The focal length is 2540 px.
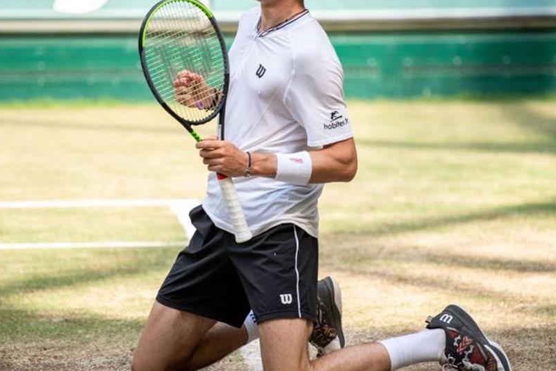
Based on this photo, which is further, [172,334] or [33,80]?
[33,80]

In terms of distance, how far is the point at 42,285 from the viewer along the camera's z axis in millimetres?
11974

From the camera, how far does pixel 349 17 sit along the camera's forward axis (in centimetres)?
2374

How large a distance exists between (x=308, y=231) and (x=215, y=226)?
1.11ft

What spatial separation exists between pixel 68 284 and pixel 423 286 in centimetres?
168

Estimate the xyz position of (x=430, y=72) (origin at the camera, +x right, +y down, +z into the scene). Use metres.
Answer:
(1.47, -1.09, 24.56)

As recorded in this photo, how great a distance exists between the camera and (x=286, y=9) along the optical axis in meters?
8.50

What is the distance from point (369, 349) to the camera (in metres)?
8.33

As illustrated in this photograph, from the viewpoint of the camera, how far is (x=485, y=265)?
12.7 m

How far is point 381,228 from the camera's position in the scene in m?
14.5

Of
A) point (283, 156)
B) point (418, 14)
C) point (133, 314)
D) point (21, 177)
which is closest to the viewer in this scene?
point (283, 156)

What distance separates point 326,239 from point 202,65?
206 inches

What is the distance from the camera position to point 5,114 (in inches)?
913

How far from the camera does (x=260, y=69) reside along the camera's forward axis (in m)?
8.37

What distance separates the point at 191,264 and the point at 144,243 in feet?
16.5

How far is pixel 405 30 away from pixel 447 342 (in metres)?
15.7

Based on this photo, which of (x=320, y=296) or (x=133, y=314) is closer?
(x=320, y=296)

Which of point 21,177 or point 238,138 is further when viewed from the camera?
point 21,177

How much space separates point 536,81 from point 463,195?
338 inches

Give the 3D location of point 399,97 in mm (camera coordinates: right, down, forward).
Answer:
(1178, -846, 24565)

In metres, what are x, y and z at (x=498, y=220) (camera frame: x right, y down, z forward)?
(1.29, 0.20, 14.93)

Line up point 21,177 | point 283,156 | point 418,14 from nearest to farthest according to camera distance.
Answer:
point 283,156 < point 21,177 < point 418,14

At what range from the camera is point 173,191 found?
54.9ft
